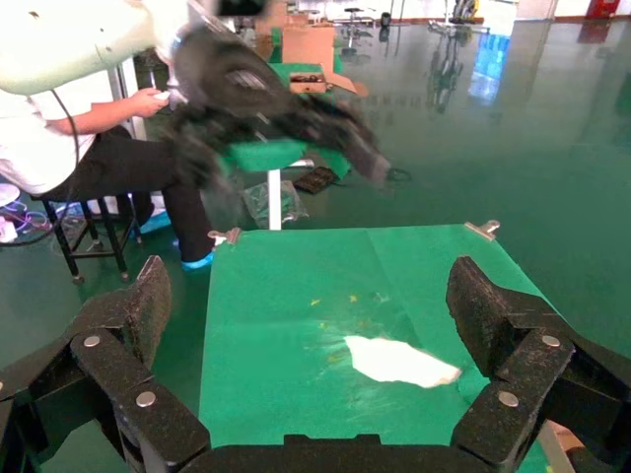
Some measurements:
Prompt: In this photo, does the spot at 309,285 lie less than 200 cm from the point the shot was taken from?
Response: Yes.

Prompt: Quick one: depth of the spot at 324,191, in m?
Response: 2.39 m.

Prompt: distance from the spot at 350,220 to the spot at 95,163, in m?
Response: 1.22 m.

